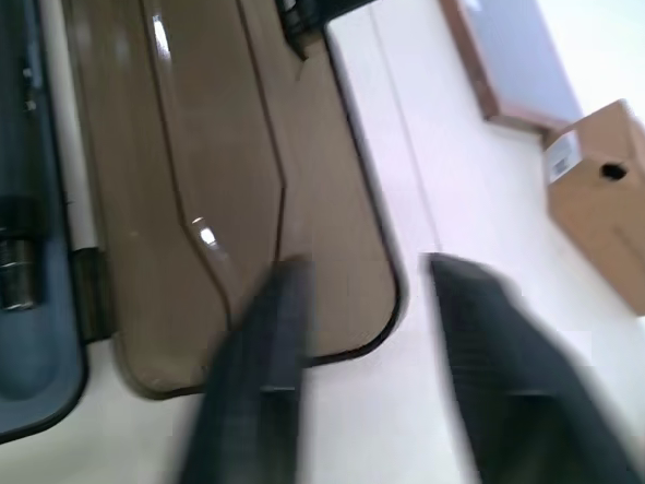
Input: Point [48, 201] or point [289, 33], which one's closer?
Output: point [48, 201]
Input: What's the depth to point [42, 55]?
Output: approximately 13.6 centimetres
Input: From the camera, how far is point [51, 83]?
Output: approximately 13.7 centimetres
Input: distance from camera to point [575, 180]?
Output: approximately 41.1 centimetres
Input: Is point [502, 357] nearer the camera than point [549, 117], or is it the reverse?
Output: point [502, 357]
Input: What is the direct line distance between point [289, 33] and point [42, 55]?
Output: approximately 8.3 centimetres
